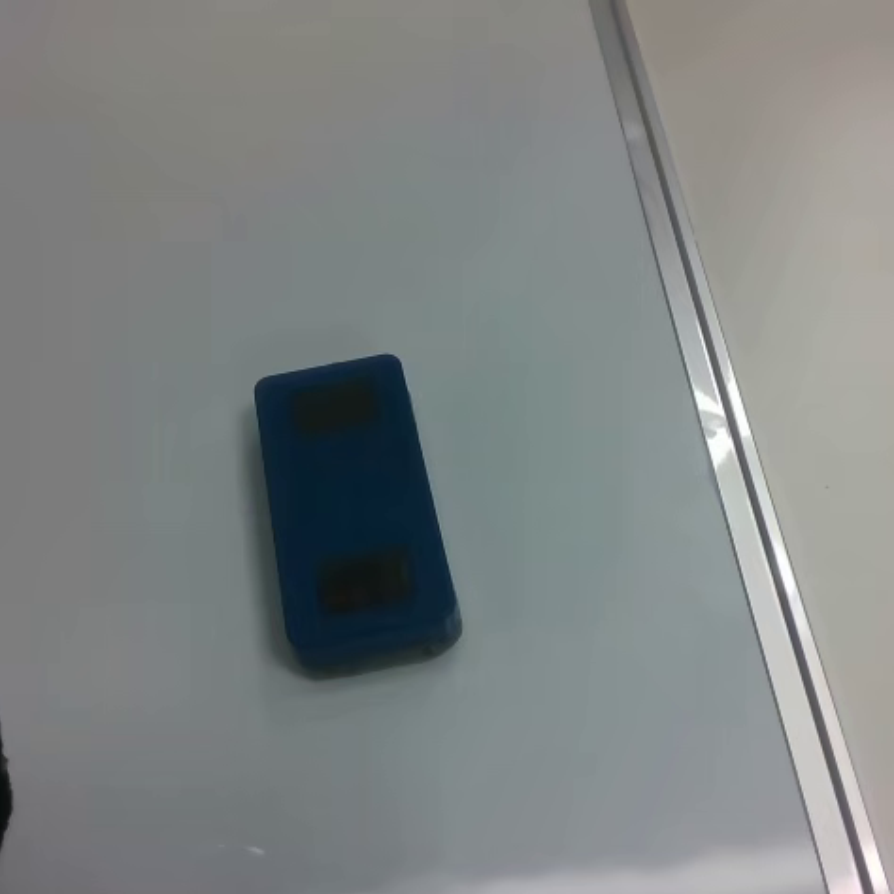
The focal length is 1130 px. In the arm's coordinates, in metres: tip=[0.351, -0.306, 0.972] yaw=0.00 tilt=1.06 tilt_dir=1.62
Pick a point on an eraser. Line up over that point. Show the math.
Eraser: at (355, 513)
Where the gripper would land: below the image
Offset right in the image ≈ -0.054 m
Offset up in the image ≈ 0.174 m
Image right, in the arm's axes = (cos(yaw), sin(yaw)) = (cos(0.00), sin(0.00)) = (1.000, 0.000)
Image up, in the arm's axes = (-sin(yaw), cos(yaw)) = (0.000, 1.000)
Move = offset right × image right + offset up × image up = -0.054 × (1.000, 0.000) + 0.174 × (0.000, 1.000) = (-0.054, 0.174) m
New position = tip + move = (0.351, -0.306) + (-0.054, 0.174) = (0.297, -0.132) m
Distance to move = √((-0.054)² + 0.174²) = 0.182 m
Lined up before moving (within 0.02 m)? 0.182 ≥ 0.02, so no
